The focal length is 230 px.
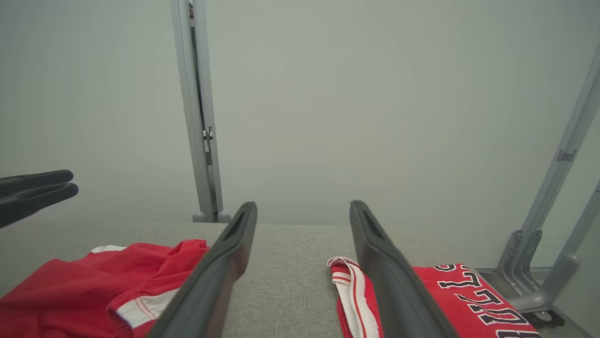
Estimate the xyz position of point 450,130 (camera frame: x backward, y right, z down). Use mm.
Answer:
(-616, 405, -153)

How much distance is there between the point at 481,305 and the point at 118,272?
37.6 cm

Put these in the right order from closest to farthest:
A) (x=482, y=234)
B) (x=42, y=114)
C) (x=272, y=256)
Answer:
(x=272, y=256) < (x=42, y=114) < (x=482, y=234)

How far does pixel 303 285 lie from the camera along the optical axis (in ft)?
0.939

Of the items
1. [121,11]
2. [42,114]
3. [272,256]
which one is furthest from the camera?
[42,114]

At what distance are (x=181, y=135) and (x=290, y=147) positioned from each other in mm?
296

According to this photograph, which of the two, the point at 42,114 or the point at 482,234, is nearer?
the point at 42,114

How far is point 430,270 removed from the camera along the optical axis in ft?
0.985

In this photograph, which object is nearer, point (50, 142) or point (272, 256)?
point (272, 256)

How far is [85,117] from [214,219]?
1.453 feet

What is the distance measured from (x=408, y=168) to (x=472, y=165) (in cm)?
17.9

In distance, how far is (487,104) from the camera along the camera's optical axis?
0.588 meters

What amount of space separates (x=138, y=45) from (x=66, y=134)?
33.6 cm

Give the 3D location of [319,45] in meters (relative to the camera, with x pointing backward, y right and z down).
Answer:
(-0.553, 0.049, -0.338)

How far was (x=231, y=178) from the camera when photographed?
687 mm

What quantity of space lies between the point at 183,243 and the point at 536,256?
1.052 m

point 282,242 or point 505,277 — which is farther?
point 505,277

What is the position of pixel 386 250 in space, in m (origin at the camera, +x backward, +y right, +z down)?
(-0.075, 0.028, 0.020)

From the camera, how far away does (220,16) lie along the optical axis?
0.534 m

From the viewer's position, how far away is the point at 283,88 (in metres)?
0.590

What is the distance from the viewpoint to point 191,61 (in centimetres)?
56.9

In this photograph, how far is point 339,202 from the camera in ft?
2.315

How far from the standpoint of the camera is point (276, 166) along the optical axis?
26.32 inches
